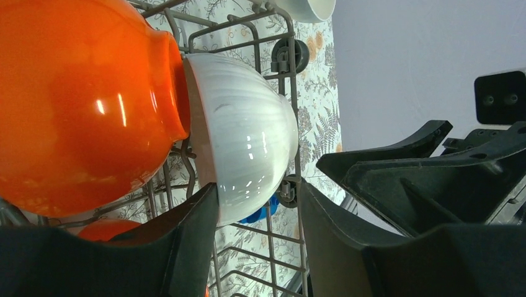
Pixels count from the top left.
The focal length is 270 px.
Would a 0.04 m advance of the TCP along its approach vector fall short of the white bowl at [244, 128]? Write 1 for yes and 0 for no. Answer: 0
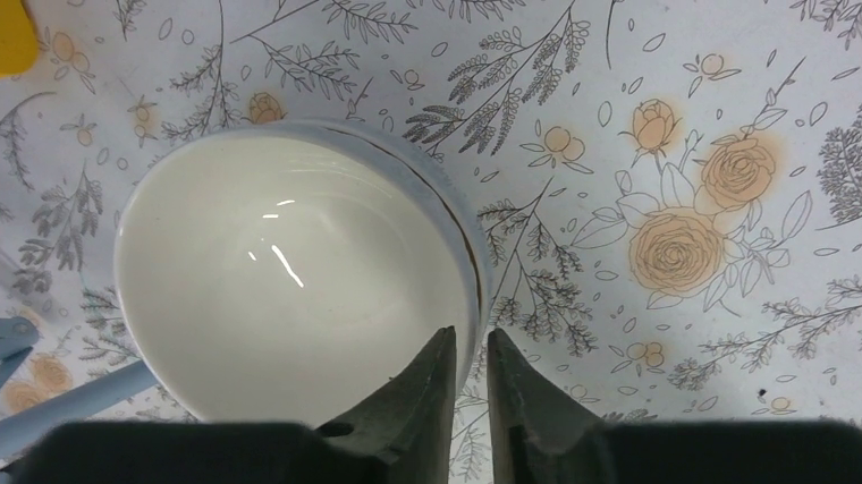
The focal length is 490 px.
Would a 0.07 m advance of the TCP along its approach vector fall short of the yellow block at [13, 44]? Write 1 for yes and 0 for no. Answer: 1
